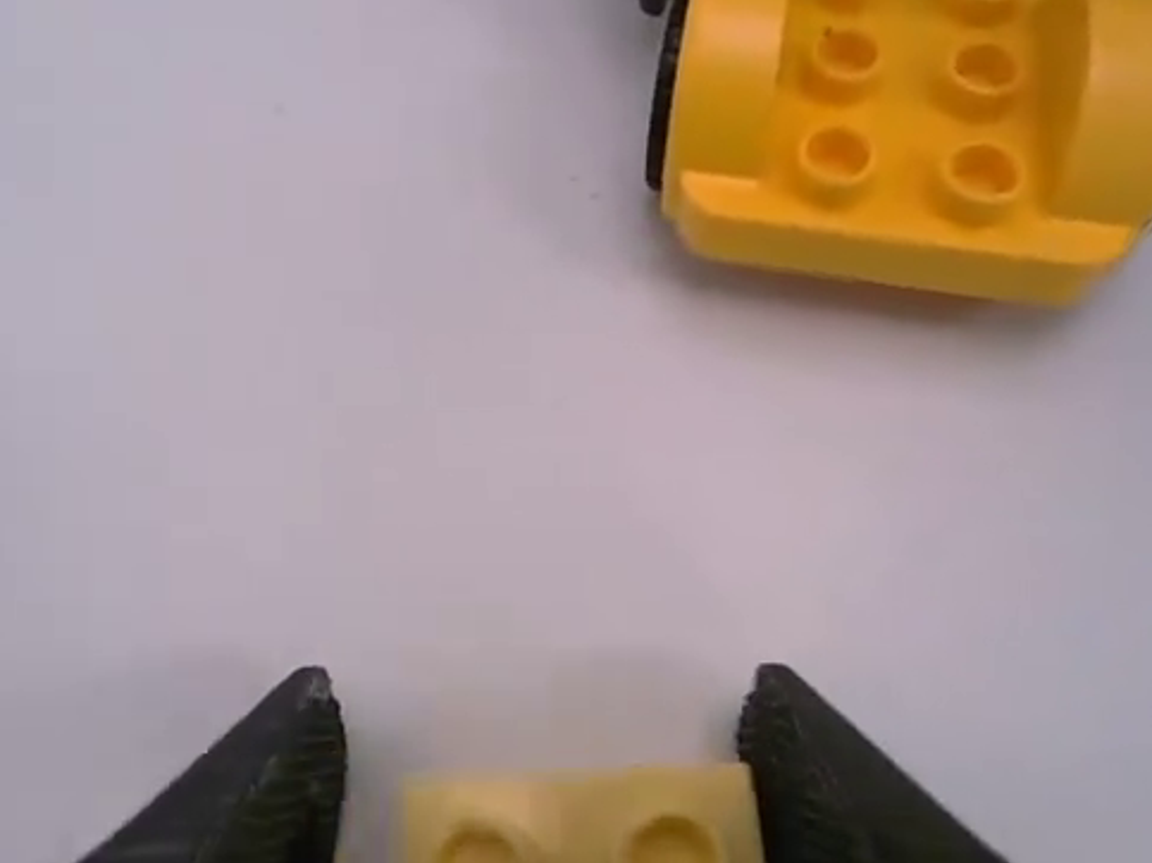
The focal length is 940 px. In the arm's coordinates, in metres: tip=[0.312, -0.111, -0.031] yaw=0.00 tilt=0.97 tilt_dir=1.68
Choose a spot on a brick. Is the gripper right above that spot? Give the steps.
Brick: at (585, 859)
Spot straight below the gripper: (551, 733)
Offset right in the image: about 0.005 m
Offset up in the image: about -0.013 m
Image right, in the arm's axes = (cos(yaw), sin(yaw)) = (cos(0.00), sin(0.00)) = (1.000, 0.000)
Image up, in the arm's axes = (-sin(yaw), cos(yaw)) = (0.000, 1.000)
Move = offset right * image right + offset up * image up = 0.005 * (1.000, 0.000) + (-0.013) * (0.000, 1.000) = (0.005, -0.013) m
Goal = tip + move = (0.312, -0.111) + (0.005, -0.013) = (0.317, -0.124) m
Length of the move = sqrt(0.005^2 + (-0.013)^2) = 0.014 m
Lined up (within 0.02 m)? 0.014 < 0.02, so yes
